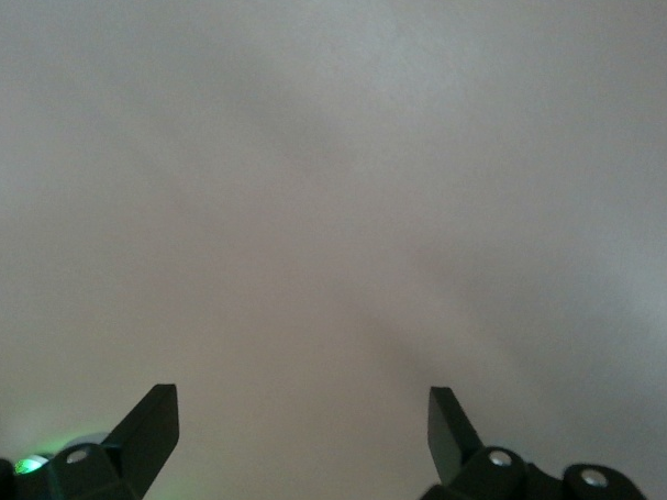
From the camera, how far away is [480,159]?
1.057 ft

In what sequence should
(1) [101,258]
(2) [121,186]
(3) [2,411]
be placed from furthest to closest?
1. (3) [2,411]
2. (1) [101,258]
3. (2) [121,186]

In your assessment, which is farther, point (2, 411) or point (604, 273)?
point (2, 411)

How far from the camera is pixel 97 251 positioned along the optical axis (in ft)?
1.493

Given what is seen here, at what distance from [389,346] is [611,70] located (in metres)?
0.265

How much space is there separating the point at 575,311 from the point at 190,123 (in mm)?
361

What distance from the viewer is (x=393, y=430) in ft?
1.293

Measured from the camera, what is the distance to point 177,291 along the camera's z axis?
0.434m

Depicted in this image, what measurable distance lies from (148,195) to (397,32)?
0.898ft

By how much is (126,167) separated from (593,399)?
465mm

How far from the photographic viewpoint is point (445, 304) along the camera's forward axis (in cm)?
35.4

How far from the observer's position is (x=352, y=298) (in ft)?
1.240

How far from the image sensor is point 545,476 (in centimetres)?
10.6

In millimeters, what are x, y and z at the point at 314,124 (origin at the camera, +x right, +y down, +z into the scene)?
(-16, -104, 354)

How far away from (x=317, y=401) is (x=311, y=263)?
13.9 cm

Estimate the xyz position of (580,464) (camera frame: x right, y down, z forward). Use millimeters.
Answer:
(60, 52, 102)

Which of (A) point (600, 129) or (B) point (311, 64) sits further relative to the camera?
(B) point (311, 64)

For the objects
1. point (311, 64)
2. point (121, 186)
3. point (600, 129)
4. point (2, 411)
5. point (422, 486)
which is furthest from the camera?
point (2, 411)

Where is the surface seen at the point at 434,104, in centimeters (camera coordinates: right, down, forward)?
(7.7, -11.0, 32.4)

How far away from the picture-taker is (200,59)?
0.372m

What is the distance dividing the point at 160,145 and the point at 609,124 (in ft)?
1.220

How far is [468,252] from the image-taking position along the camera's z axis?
33.9cm

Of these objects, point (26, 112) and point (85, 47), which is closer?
point (85, 47)
